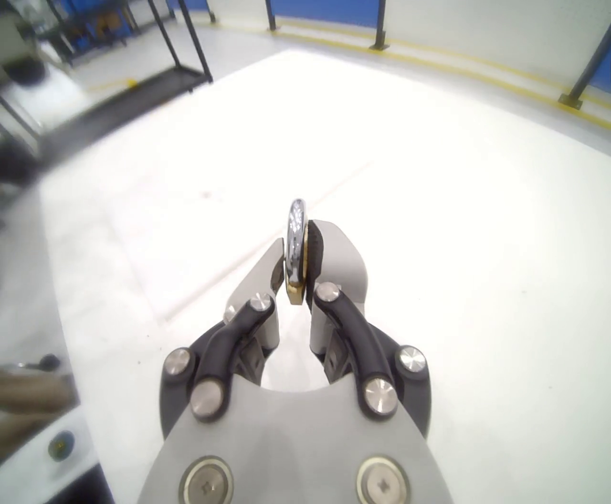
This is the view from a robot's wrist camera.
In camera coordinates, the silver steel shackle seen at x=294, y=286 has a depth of 105mm.
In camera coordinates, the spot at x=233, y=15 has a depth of 2581mm.
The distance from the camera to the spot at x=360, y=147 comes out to 304mm.
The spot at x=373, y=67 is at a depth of 1681mm.
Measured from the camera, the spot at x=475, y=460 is 132mm away.
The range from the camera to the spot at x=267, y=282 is 97mm.
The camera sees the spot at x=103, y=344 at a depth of 198mm.
